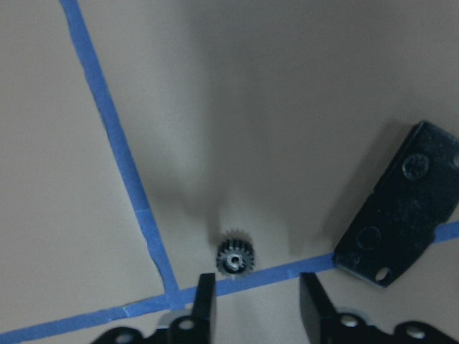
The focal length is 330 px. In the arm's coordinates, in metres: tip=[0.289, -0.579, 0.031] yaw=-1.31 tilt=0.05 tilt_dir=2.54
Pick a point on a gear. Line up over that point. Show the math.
Gear: at (234, 254)
Going straight down, the gripper lands at: (255, 266)
Error right in the image ≈ -0.012 m
Error up in the image ≈ 0.008 m
Image right, in the arm's axes = (cos(yaw), sin(yaw)) = (cos(-1.31), sin(-1.31)) = (0.258, -0.966)
Image up, in the arm's axes = (-sin(yaw), cos(yaw)) = (0.966, 0.258)
Move = error right · image right + error up · image up = -0.012 · (0.258, -0.966) + 0.008 · (0.966, 0.258) = (0.005, 0.014) m
New position = tip + move = (0.289, -0.579) + (0.005, 0.014) = (0.294, -0.565) m
Distance to move = √(0.005² + 0.014²) = 0.015 m
Lined up before the move (within 0.02 m)? 0.015 < 0.02, so yes
